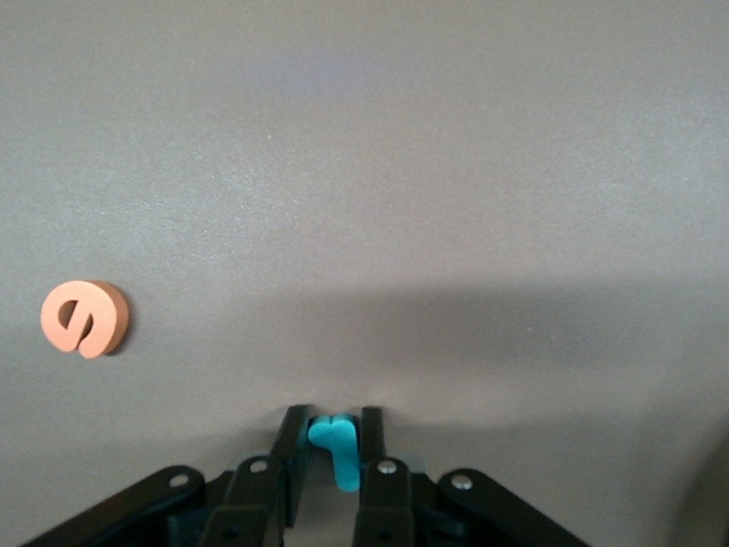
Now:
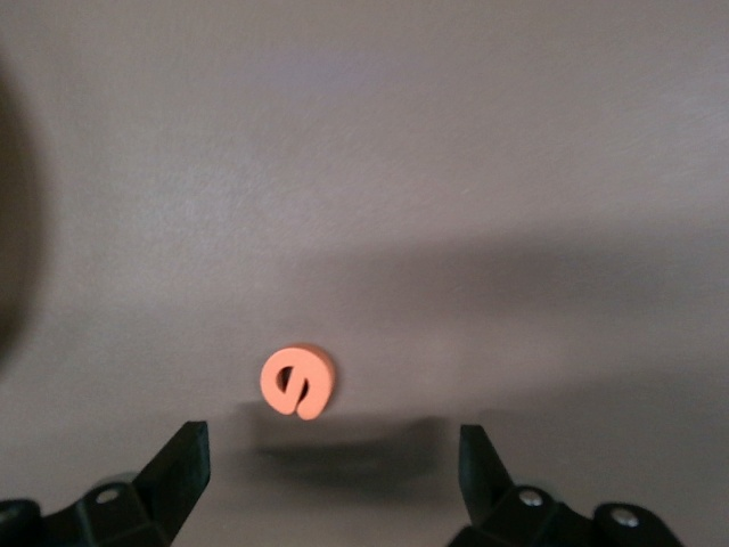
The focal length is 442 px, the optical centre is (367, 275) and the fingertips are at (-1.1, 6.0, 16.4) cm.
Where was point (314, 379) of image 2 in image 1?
[100, 317]
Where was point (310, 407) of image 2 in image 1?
[91, 345]
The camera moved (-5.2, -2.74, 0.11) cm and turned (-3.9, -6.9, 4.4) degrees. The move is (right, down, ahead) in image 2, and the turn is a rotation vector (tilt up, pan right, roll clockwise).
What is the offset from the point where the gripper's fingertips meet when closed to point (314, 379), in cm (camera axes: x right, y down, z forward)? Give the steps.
Same point in image 1: (100, 317)
Lens distortion: small
Without the rotation = (100, 317) rotated by (3.9, 6.9, -4.4) degrees = (172, 302)
Disparity in x = 172 - 314 = -142 px
Pixels from centre = 172 - 367 = -195 px
Depth = (focal length × move right - pixels from centre × move ahead) / disparity = (442 × (-5.2) - (-195) × 0.11) / (-142) = (-2298.4 - (-21.45)) / (-142) = -2276.95 / (-142) = 16.0 cm
Right of the camera = (x - centre x) × depth / focal length = (314 - 367) × 16.0 / 442 = -1.9 cm
Down from the camera = (y - centre y) × depth / focal length = (379 - 275) × 16.0 / 442 = 3.8 cm
Offset = (right, down, depth) - fingertips = (-1.9, 3.8, 16.0) - (-1.1, 6.0, 16.4) = (-0.8, -2.2, -0.4) cm
Would closing now pinch that exact spot? no
